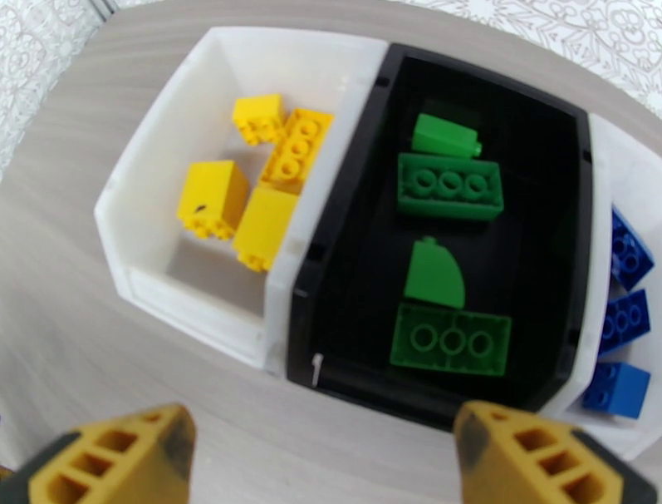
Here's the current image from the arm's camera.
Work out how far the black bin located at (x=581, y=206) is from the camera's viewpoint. 12.6 centimeters
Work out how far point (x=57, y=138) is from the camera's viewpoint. 29.4 centimeters
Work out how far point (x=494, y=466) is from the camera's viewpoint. 6.5 centimeters
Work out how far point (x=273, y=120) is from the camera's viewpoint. 21.5 centimeters
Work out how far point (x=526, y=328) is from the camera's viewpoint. 15.5 centimeters
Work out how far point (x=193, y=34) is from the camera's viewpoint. 30.5 centimeters
